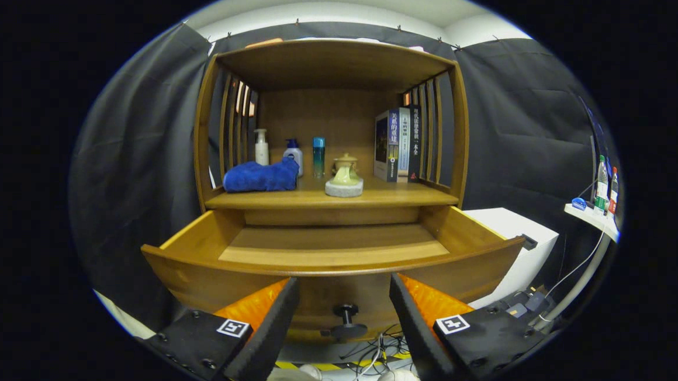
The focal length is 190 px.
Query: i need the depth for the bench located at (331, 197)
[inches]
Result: 14.3
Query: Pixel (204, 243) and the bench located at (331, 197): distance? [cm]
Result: 26.5
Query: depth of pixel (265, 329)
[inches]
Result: 2.5
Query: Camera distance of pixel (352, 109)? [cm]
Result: 63.1
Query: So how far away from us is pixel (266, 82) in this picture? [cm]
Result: 48.8
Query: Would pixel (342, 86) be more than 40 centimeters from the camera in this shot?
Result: Yes.
